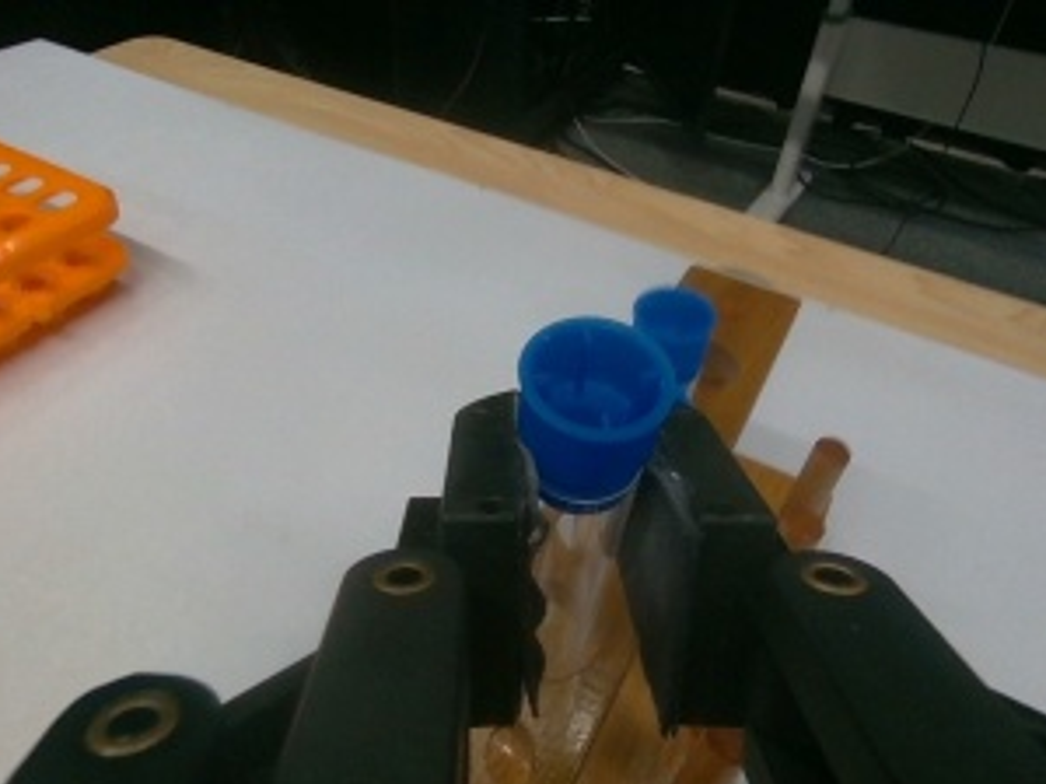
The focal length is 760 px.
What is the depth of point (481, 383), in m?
0.321
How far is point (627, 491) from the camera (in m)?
0.079
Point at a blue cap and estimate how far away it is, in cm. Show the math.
Location: (596, 369)
Endpoints: (598, 320), (598, 509)
Size in the image = 509 − 320 = 189 px
Real size ≈ 1.9 cm
Depth = focal length × real size / size in the image = 760 × 1.9 / 189 = 7.6 cm
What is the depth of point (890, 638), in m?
0.056
